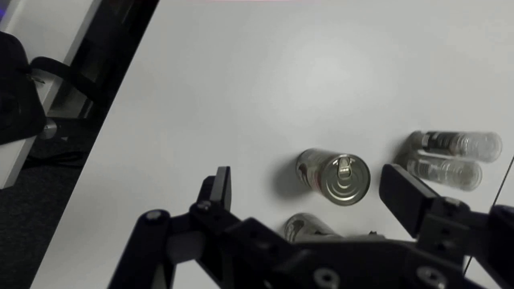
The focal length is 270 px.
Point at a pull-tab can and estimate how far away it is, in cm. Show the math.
Pixel: (345, 181)
Opposite edges: (328, 199), (336, 152)
Size in the image = √((336 − 328)² + (199 − 152)²) = 48 px
Actual size ≈ 6.6 cm
Distance from the camera = focal length × actual size / size in the image = 270 × 6.6 / 48 = 37.1 cm
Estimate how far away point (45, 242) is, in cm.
115.9
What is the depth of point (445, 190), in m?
0.542
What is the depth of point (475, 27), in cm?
52.5
